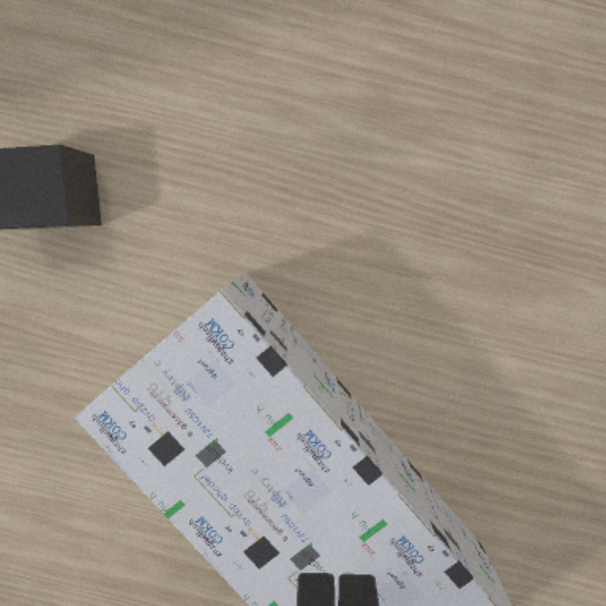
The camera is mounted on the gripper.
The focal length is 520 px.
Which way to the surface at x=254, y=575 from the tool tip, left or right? Left for the surface at x=254, y=575.
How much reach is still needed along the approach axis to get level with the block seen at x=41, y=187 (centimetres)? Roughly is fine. About 13 cm.
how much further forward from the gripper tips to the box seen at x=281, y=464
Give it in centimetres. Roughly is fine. About 9 cm.
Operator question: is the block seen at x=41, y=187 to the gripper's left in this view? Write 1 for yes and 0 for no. 1
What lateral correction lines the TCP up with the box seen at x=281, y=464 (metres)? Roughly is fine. I'd say 0.02 m left.
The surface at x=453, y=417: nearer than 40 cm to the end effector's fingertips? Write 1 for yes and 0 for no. 1
